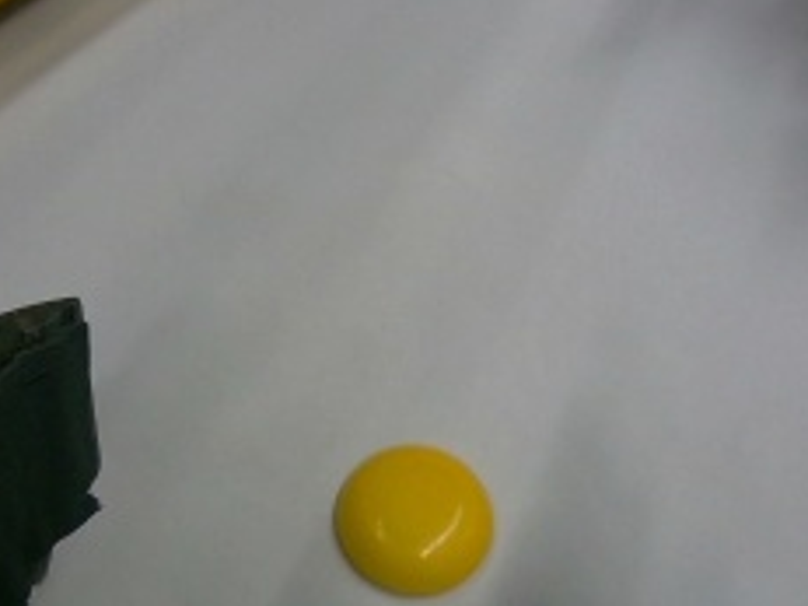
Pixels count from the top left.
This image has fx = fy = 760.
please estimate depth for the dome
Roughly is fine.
Approximately 14cm.

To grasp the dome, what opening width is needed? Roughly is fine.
Approximately 3cm.

